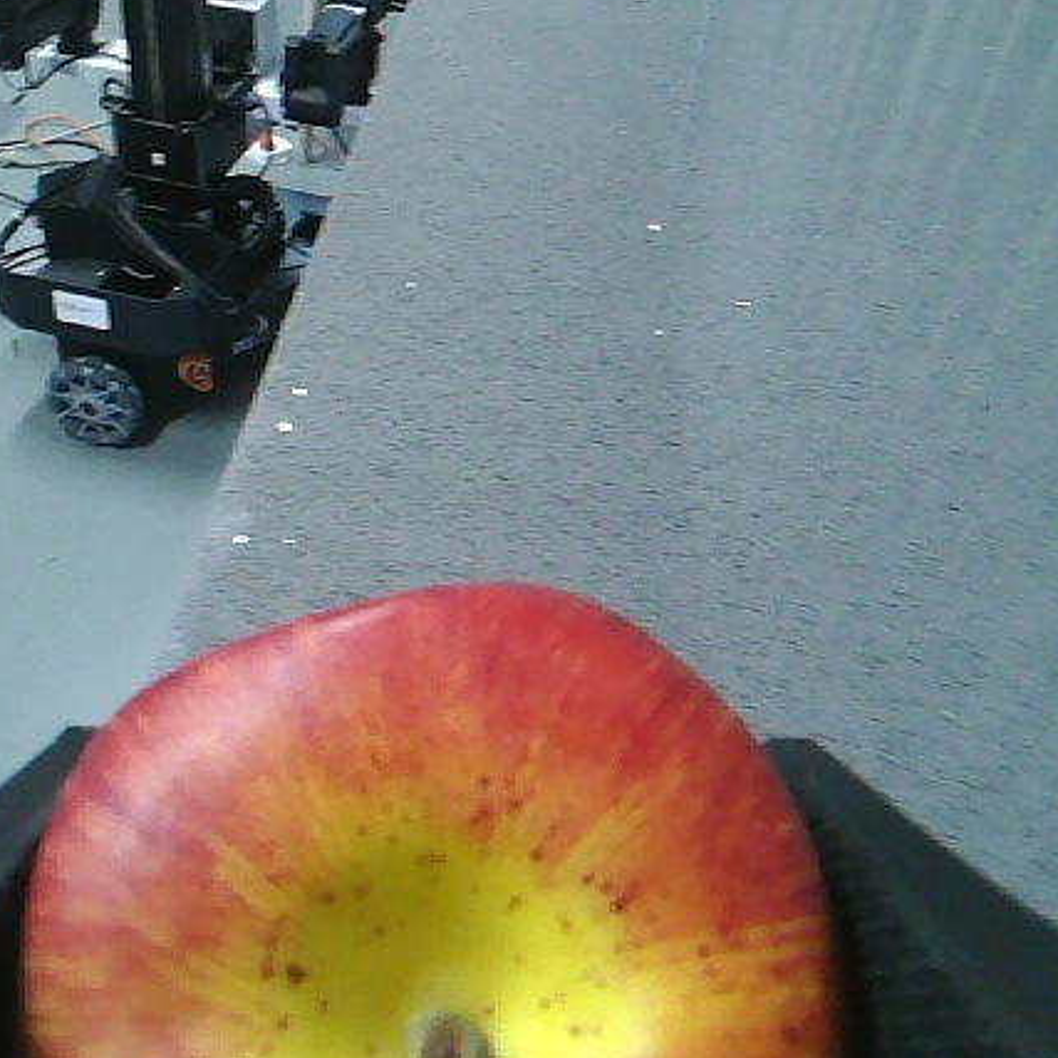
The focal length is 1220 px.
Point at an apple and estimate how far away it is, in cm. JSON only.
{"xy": [429, 870], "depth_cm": 8.8}
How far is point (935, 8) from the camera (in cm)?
120.0
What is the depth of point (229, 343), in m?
1.956
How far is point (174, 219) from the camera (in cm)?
198.5
